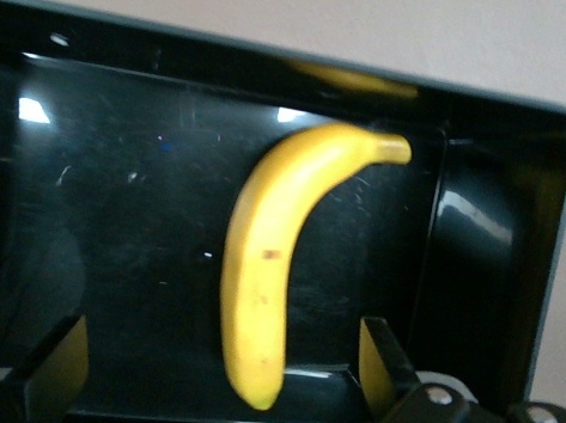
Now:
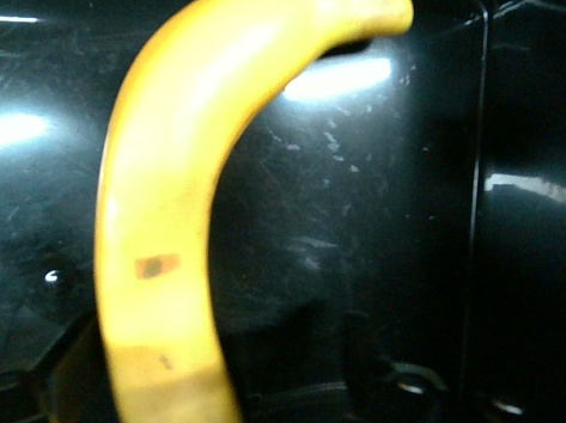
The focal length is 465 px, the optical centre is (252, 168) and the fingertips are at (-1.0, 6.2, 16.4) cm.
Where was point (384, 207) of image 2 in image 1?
[381, 236]
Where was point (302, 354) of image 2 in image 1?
[326, 310]
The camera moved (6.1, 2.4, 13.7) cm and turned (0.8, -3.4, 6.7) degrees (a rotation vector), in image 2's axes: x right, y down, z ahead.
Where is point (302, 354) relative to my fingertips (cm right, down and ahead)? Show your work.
In image 1: (326, 310)
Lens distortion: small
With the camera's turn undone = (326, 310) rotated by (-0.8, 3.4, -6.7) degrees = (372, 308)
Disparity in x = 372 - 302 = 70 px
Pixels from centre = 372 - 252 = 120 px
Depth = (focal length · move right - pixels from centre · move ahead) / disparity = (465 · 6.1 - 120 · 13.7) / 70 = (2836.5 - 1644) / 70 = 1192.5 / 70 = 17.0 cm
Right of the camera = (x - centre x) · depth / focal length = (302 - 252) · 17.0 / 465 = 1.8 cm
Down from the camera = (y - centre y) · depth / focal length = (354 - 168) · 17.0 / 465 = 6.8 cm
Offset = (right, down, depth) - fingertips = (1.8, 6.8, 17.0) - (-1.0, 6.2, 16.4) = (2.8, 0.6, 0.6) cm
Between the fingers? maybe
